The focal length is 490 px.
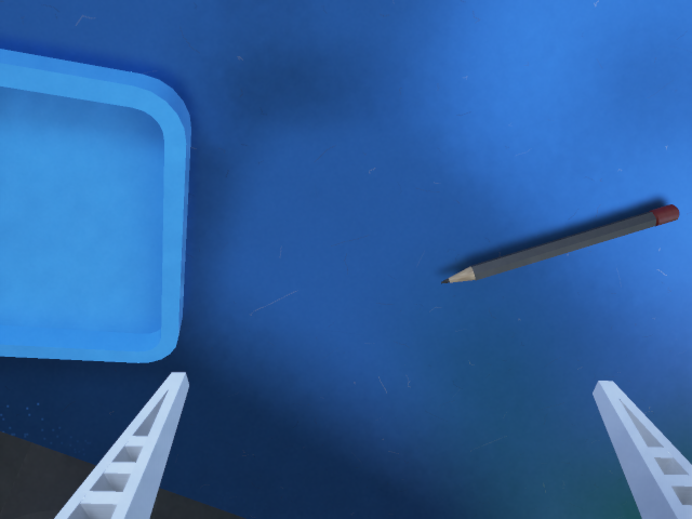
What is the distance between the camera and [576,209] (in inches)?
8.95

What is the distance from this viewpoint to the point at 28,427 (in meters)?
0.260

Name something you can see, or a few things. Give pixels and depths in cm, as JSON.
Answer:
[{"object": "pencil", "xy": [568, 244], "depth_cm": 23.0}]

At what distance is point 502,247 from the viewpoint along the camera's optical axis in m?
0.234

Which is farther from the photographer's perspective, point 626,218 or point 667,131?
point 626,218

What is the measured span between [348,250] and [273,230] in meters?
0.036

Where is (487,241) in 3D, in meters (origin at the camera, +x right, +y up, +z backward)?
(0.067, 0.008, -0.231)

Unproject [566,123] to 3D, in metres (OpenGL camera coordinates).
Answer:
(0.091, 0.056, -0.202)

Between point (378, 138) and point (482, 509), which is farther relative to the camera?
point (482, 509)

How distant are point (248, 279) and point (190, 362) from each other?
0.061 metres

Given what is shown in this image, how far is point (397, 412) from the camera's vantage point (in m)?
0.295

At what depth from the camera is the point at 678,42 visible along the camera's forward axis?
18.9 cm

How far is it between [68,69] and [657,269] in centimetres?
28.1

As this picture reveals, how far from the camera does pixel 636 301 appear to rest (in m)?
0.268

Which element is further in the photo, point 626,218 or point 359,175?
point 626,218

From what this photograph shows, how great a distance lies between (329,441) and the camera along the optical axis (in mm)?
303

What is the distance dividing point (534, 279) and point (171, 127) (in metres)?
0.185

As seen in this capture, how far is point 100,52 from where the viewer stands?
0.536ft
